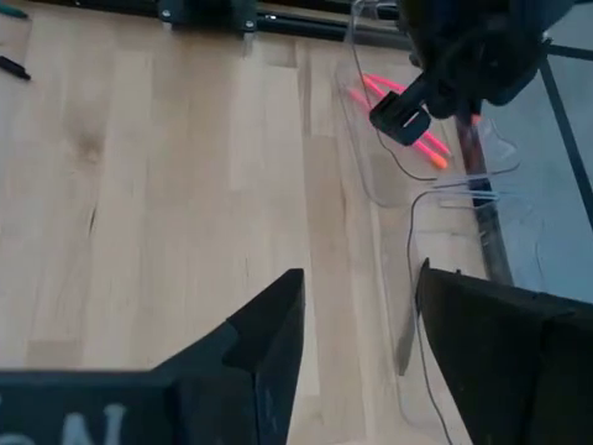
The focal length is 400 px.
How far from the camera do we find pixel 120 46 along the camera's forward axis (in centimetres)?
51.7

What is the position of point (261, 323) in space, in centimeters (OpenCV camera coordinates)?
(-0.6, 1.8, 7.2)

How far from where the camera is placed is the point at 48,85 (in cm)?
48.0

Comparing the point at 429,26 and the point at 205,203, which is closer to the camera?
the point at 429,26

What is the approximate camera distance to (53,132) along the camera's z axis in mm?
464

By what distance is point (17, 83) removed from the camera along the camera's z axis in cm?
47.4

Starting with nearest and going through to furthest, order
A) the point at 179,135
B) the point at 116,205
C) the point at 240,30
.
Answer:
the point at 116,205, the point at 179,135, the point at 240,30

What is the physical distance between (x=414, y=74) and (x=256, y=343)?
2.072 feet

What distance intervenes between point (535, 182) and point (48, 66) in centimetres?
201.8

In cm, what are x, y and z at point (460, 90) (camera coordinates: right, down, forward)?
(14.5, -11.6, 33.8)

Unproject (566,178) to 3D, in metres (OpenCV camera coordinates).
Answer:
(1.379, -0.224, 1.921)

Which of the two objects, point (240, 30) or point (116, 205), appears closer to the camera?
point (116, 205)

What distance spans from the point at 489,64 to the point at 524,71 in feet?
0.087

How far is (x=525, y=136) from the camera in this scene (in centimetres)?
194.9

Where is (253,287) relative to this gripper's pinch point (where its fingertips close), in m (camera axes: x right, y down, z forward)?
(-0.065, 0.056, 0.346)

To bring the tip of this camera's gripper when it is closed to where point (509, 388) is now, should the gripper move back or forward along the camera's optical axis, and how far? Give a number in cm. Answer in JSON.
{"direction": "back", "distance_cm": 4.6}

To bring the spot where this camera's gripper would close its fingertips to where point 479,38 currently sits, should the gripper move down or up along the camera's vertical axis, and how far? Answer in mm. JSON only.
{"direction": "up", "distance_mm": 159}

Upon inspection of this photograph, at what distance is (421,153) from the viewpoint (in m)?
0.563

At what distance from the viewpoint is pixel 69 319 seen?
0.407 metres

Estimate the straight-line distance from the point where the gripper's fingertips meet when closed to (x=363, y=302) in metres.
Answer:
0.380

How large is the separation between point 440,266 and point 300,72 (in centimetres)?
33.3

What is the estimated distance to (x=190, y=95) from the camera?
0.516m

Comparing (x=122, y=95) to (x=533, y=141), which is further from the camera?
(x=533, y=141)

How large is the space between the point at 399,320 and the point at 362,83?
345 mm

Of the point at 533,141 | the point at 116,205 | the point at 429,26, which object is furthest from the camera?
the point at 533,141

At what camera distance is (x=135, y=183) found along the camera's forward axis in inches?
18.29

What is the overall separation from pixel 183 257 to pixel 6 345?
0.178 m
